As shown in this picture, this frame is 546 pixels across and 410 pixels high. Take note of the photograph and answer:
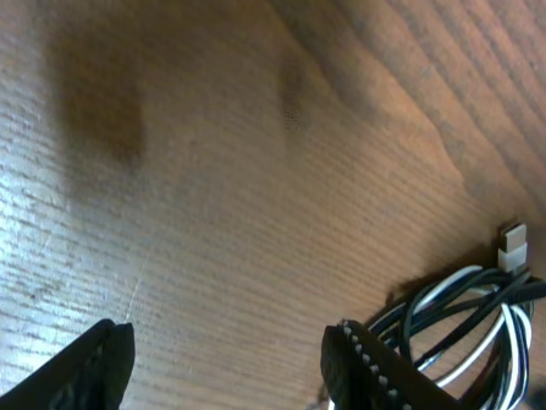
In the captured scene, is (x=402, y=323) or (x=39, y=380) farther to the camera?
(x=402, y=323)

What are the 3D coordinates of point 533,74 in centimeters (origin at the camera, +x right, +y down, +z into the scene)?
(11.6, -5.9, 19.0)

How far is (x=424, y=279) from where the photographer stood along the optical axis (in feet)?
0.679

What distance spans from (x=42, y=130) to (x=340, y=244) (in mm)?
124

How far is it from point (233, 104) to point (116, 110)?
39 millimetres

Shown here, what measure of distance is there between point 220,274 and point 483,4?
0.150 metres

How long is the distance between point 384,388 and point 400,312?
13.9cm

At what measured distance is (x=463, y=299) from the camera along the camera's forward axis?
221 millimetres

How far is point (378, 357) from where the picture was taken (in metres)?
0.077

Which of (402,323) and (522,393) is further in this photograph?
(522,393)

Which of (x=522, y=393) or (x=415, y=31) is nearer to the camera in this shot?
(x=415, y=31)

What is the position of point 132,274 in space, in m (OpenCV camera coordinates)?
(-0.052, 0.026, 0.141)

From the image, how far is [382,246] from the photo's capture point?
0.188 m

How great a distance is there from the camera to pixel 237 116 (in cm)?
13.8

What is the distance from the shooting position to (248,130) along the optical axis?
0.464ft

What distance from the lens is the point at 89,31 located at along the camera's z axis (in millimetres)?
110

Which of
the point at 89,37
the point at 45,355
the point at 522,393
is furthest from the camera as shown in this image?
the point at 522,393

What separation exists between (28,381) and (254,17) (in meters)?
0.118

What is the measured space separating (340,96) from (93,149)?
0.298 ft

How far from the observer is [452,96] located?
6.89 inches

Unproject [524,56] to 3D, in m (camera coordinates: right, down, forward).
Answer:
(0.109, -0.065, 0.184)

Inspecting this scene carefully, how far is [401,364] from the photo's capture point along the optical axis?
7.5 cm

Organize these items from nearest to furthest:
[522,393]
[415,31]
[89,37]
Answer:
[89,37], [415,31], [522,393]
